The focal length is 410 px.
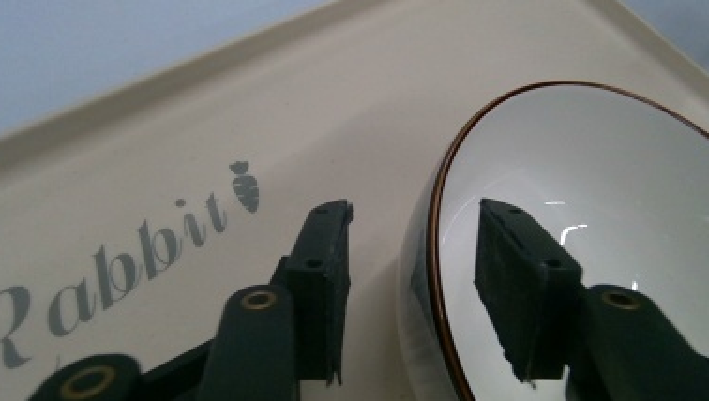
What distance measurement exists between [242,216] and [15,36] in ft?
0.35

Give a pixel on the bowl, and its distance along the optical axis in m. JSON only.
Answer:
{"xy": [631, 229], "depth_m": 0.134}

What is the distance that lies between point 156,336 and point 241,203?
4.8 cm

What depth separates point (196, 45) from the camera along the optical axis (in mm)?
168

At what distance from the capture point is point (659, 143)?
0.384 ft

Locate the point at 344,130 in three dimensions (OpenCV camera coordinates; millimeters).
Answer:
(-4, -28, 165)

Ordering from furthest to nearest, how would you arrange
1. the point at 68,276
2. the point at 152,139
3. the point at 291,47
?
the point at 291,47
the point at 152,139
the point at 68,276

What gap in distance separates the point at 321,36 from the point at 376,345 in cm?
13.2

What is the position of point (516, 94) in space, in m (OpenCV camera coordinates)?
(0.041, -0.027, 0.102)

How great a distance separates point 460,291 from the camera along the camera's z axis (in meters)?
0.14

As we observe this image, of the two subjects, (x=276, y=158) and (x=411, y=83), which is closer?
(x=276, y=158)

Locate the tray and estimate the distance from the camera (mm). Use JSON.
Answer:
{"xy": [162, 152], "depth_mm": 142}

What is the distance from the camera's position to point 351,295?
0.14 meters

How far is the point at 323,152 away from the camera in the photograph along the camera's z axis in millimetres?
158

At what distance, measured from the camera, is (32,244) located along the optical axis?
120 mm

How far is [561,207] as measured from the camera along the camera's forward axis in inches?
5.37

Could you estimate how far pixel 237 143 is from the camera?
15.0cm

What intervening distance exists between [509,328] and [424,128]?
111 millimetres

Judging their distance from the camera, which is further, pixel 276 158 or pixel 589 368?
pixel 276 158
